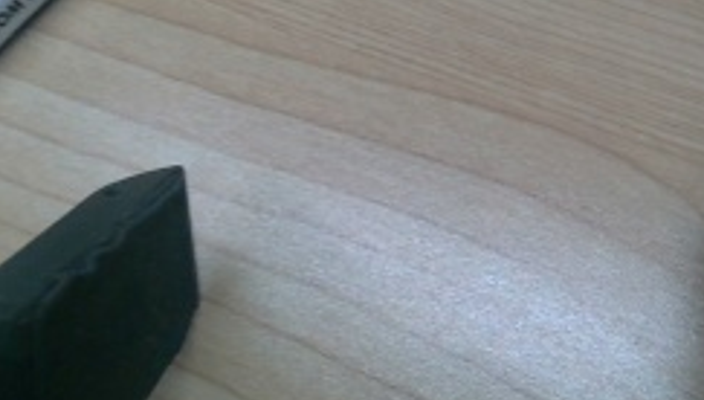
[request] distance from camera to pixel (670, 392)? Reply in plain English.
[reply] The camera is 9 cm from pixel (670, 392).
[request] Does the gap between the lens and pixel (514, 349) exceed 5 cm? Reply YES or NO.
[reply] YES.
[request] Depth of pixel (320, 65) from the viewer? Reply in plain English.
[reply] 12 cm.
[request] Estimate how far from the lens pixel (659, 102) is. Reply in plain English.
[reply] I'd say 11 cm.
